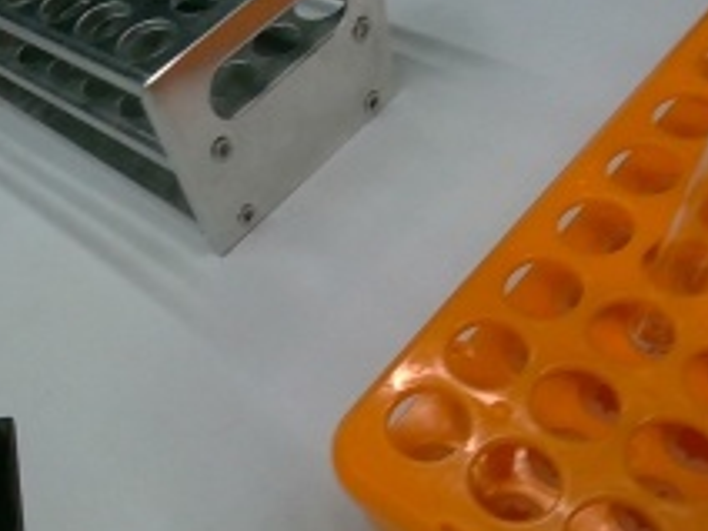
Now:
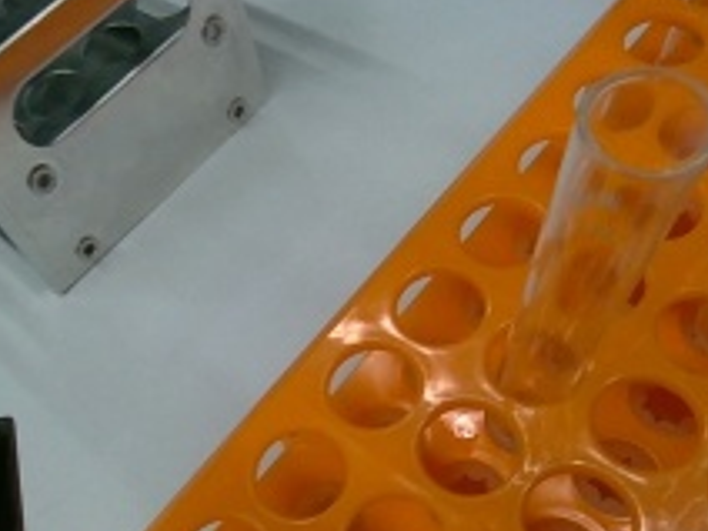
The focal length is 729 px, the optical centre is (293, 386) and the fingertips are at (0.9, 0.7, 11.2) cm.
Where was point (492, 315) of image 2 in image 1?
[642, 231]
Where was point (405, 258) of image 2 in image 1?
[560, 192]
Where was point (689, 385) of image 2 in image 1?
out of view
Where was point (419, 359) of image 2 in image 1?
[579, 267]
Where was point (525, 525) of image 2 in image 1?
[687, 387]
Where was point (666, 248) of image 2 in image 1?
out of view
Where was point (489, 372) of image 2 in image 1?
[643, 274]
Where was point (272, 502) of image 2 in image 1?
[464, 376]
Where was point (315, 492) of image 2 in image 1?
[499, 370]
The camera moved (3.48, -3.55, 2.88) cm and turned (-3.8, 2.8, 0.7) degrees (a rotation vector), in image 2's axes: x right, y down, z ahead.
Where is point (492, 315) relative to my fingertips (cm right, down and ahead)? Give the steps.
Same point in image 1: (642, 231)
Lens distortion: small
Without the rotation = (642, 231) rotated by (3.8, -2.8, -0.7) degrees = (602, 180)
Disparity in y = 180 - 315 = -135 px
Pixels from centre = 180 - 386 = -206 px
Depth = (focal length × move down - pixels from centre × move ahead) / disparity = (729 × (-3.55) - (-206) × 2.88) / (-135) = (-2587.95 - (-593.28)) / (-135) = -1994.67 / (-135) = 14.8 cm
Right of the camera = (x - centre x) × depth / focal length = (492 - 293) × 14.8 / 729 = 4.0 cm
Down from the camera = (y - centre y) × depth / focal length = (315 - 386) × 14.8 / 729 = -1.4 cm
From the fingertips = (right, down, depth) - fingertips = (4.0, -1.4, 14.8) - (0.9, 0.7, 11.2) = (3.1, -2.1, 3.6) cm
Between the fingers? no
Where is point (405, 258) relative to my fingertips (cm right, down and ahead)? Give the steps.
Same point in image 1: (560, 192)
Lens distortion: small
Without the rotation = (560, 192) rotated by (3.8, -2.8, -0.7) degrees = (523, 140)
Disparity in x = 523 - 405 = 118 px
Pixels from centre = 523 - 293 = 230 px
Depth = (focal length × move right - pixels from centre × move ahead) / disparity = (729 × 3.48 - 230 × 2.88) / 118 = (2536.92 - 662.4) / 118 = 1874.52 / 118 = 15.9 cm
Right of the camera = (x - centre x) × depth / focal length = (405 - 293) × 15.9 / 729 = 2.4 cm
Down from the camera = (y - centre y) × depth / focal length = (258 - 386) × 15.9 / 729 = -2.8 cm
From the fingertips = (right, down, depth) - fingertips = (2.4, -2.8, 15.9) - (0.9, 0.7, 11.2) = (1.5, -3.5, 4.7) cm
Between the fingers? no
